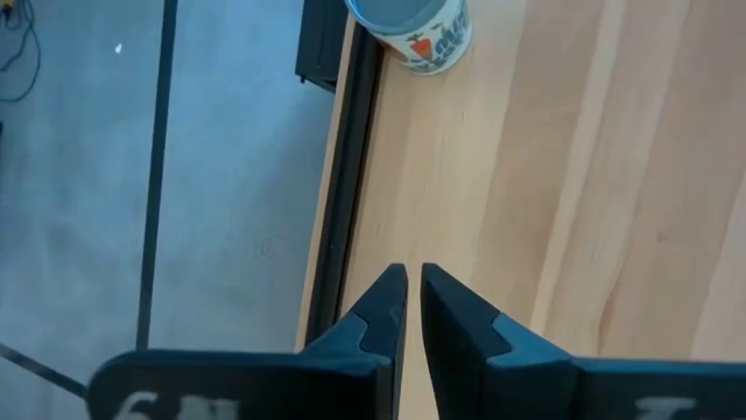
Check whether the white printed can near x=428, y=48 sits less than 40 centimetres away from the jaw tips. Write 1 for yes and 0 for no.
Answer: 1
